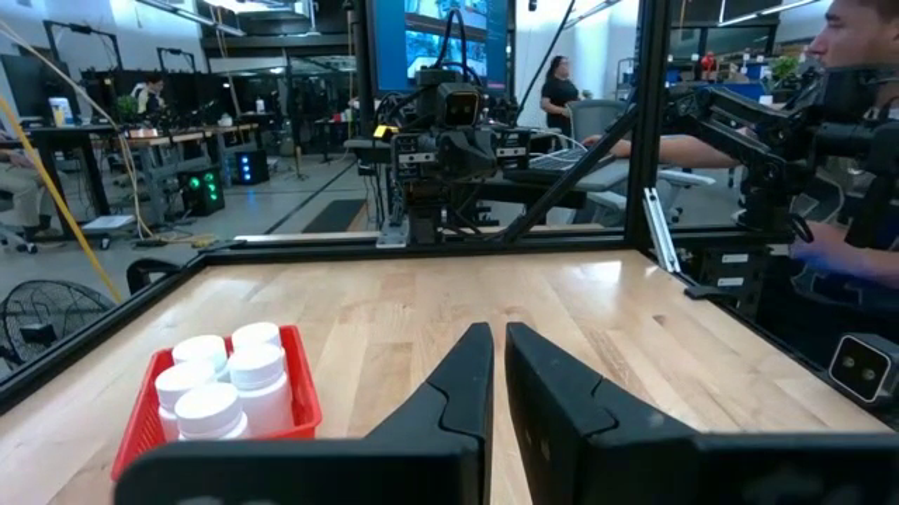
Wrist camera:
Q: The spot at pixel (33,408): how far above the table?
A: 0.0 centimeters
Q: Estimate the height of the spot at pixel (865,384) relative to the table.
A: 2.4 centimeters
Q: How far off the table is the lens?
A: 25.2 centimeters
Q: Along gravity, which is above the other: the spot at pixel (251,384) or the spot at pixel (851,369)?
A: the spot at pixel (251,384)
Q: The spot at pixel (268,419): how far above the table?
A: 3.8 centimeters
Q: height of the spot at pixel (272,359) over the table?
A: 7.6 centimeters
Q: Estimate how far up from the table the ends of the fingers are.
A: 19.6 centimeters
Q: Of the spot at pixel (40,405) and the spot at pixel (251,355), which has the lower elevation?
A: the spot at pixel (40,405)
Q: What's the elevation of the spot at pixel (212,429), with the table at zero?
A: 6.6 centimeters
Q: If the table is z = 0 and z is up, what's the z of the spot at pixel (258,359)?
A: 7.7 centimeters
